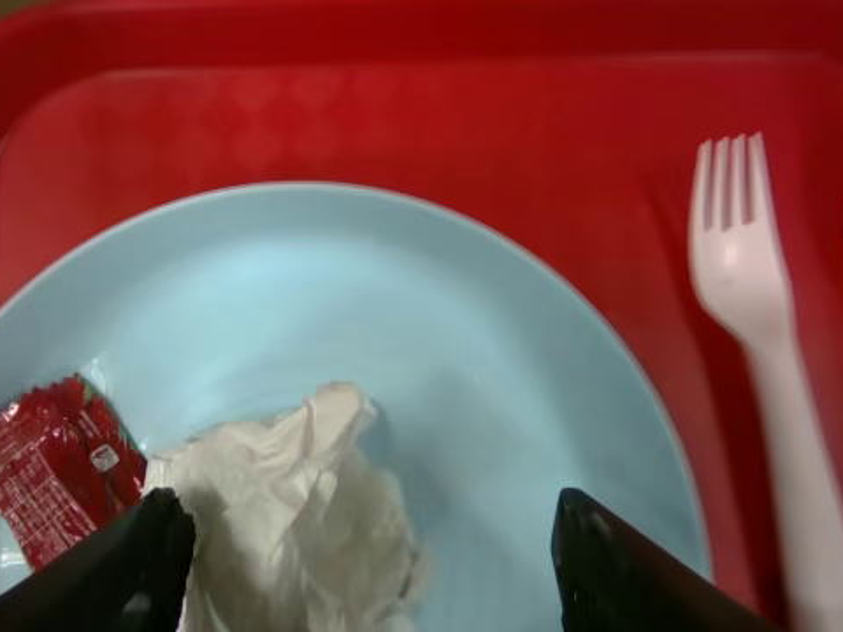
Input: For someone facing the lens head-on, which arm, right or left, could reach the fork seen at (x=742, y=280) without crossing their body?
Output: left
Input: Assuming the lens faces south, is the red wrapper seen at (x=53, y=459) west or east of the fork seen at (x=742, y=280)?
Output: east
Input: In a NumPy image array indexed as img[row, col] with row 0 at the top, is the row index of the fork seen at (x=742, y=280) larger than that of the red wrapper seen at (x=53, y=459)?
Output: no
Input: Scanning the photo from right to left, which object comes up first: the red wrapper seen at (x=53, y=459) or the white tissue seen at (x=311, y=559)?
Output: the white tissue
